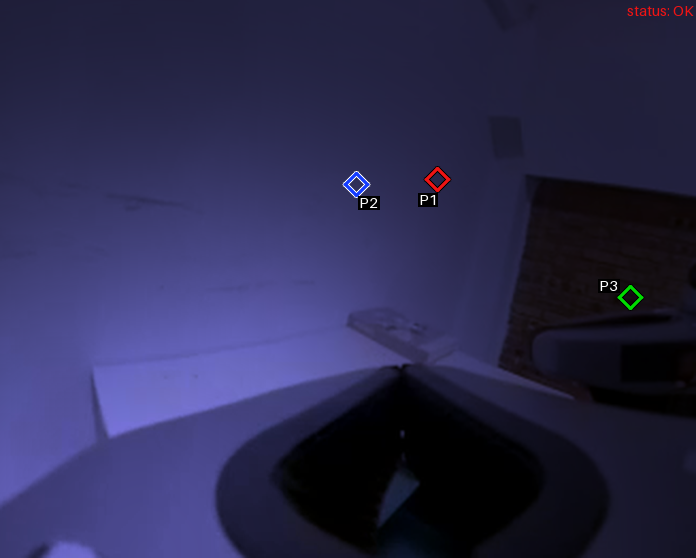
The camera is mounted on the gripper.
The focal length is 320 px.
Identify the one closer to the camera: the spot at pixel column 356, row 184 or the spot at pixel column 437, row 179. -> the spot at pixel column 356, row 184
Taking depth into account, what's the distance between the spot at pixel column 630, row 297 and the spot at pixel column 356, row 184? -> about 1.353 m
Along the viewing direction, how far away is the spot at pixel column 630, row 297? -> about 1.151 m
